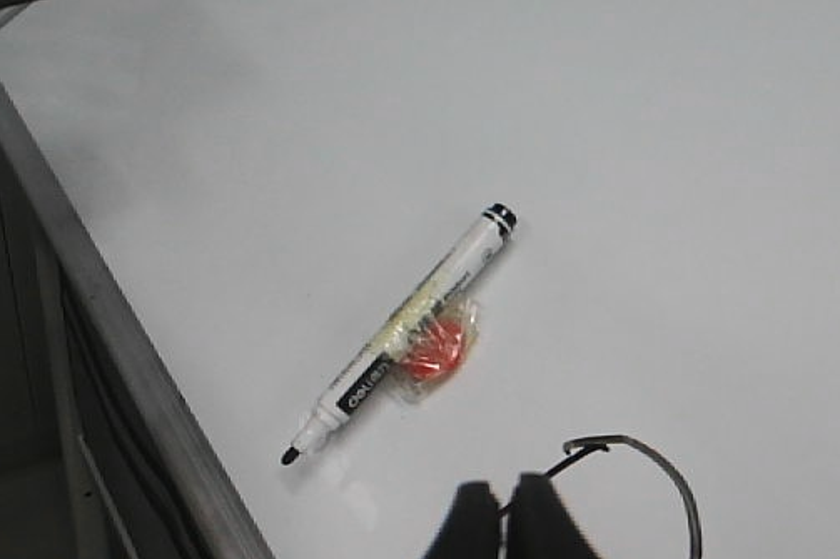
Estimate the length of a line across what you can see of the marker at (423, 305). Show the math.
Real span ≈ 14.0 cm
Edge pixels: (283, 463), (509, 210)
Span in the image = √((509 - 283)² + (463 - 210)²) = 339 px
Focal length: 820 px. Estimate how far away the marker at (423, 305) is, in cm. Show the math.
Depth = focal length · real span / span in the image = 820 · 14.0 / 339 = 33.9 cm
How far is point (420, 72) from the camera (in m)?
0.429
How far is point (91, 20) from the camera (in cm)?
54.0
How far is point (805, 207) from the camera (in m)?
0.330
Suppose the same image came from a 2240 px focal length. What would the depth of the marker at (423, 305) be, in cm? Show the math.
Depth = focal length · real span / span in the image = 2240 · 14.0 / 339 = 92.5 cm
